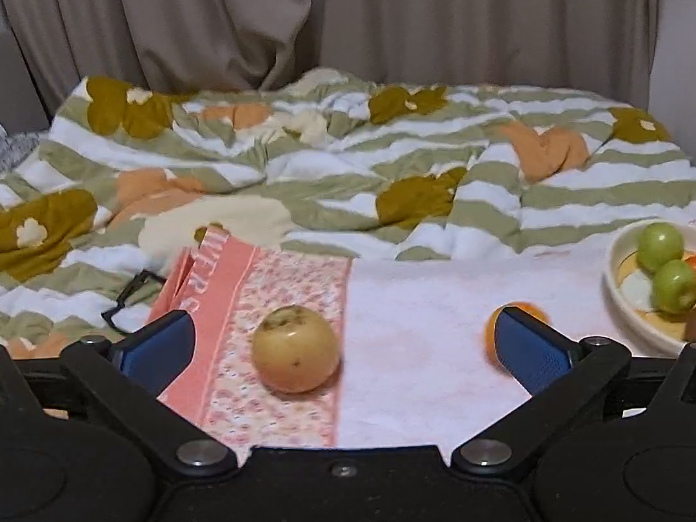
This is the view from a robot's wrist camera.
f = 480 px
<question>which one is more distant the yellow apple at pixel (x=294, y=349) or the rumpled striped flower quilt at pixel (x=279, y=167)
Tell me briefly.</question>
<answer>the rumpled striped flower quilt</answer>
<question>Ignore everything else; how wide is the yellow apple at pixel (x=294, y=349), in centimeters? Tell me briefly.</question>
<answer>7.4 centimetres wide.</answer>
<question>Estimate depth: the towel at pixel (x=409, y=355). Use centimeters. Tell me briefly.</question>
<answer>The towel at pixel (x=409, y=355) sits about 41.2 centimetres away.</answer>
